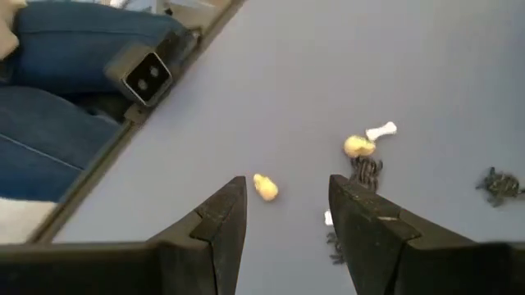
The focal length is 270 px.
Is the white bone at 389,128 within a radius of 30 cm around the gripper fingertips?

Yes.

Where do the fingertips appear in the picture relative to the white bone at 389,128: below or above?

Below.

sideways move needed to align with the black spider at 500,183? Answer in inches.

Right by 7 in.

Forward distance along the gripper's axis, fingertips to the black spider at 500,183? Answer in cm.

8 cm.

